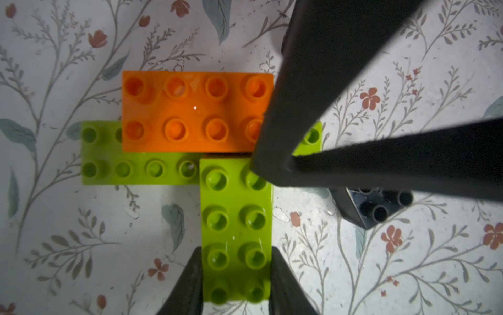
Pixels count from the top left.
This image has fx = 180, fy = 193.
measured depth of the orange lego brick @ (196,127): 6.8 cm.
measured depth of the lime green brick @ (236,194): 7.3 cm.
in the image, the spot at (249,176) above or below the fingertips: Above.
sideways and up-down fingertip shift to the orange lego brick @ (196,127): Left by 1.7 cm / up by 6.7 cm.
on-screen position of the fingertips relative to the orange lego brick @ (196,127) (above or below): Below.
